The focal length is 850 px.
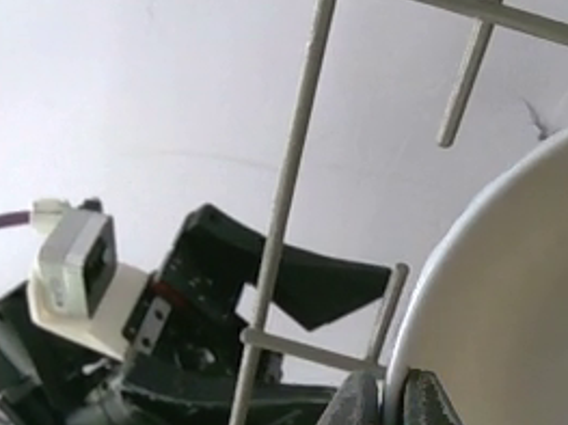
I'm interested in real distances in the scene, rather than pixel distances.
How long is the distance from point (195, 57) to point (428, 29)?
0.604 feet

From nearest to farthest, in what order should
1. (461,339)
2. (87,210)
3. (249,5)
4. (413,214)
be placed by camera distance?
(461,339) < (87,210) < (249,5) < (413,214)

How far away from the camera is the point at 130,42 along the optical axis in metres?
0.690

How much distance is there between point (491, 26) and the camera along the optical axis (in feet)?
0.639

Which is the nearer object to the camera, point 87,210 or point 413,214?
point 87,210

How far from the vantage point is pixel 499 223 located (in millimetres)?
145

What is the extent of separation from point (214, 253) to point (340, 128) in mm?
218

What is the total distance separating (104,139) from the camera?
74.7 cm

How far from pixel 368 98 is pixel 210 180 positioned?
163mm

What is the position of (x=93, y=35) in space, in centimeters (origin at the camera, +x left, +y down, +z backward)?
(14.4, -13.6, -69.5)

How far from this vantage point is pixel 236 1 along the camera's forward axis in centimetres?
64.5

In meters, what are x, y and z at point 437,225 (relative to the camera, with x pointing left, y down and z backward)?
(-0.128, 0.011, -0.699)

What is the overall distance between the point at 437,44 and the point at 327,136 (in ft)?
0.394

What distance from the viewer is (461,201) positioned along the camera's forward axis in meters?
0.681

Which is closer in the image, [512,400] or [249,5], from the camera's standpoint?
[512,400]

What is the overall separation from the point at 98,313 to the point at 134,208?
334 mm

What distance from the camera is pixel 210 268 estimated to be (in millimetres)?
499

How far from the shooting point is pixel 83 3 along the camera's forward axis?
68.3cm

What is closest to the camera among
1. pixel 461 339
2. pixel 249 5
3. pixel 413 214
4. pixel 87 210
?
pixel 461 339

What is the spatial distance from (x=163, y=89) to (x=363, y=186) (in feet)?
0.582

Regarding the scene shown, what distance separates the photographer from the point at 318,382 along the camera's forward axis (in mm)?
828

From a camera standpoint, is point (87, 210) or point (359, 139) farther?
point (359, 139)

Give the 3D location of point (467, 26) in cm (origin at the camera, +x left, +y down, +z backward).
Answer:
(-13.2, -13.3, -60.3)
